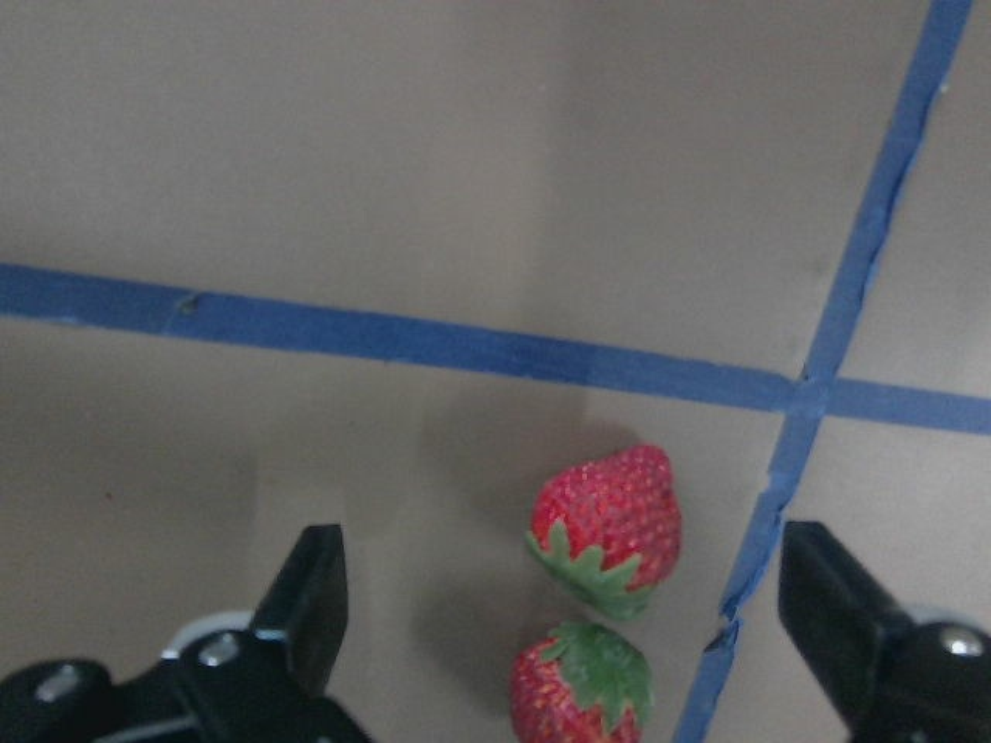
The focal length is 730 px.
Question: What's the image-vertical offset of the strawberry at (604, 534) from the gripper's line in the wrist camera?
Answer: Approximately 0.010 m up.

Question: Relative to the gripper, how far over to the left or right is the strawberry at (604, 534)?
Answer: Should be 0.008 m to the right.

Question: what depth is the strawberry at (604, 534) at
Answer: I'd estimate 0.140 m.

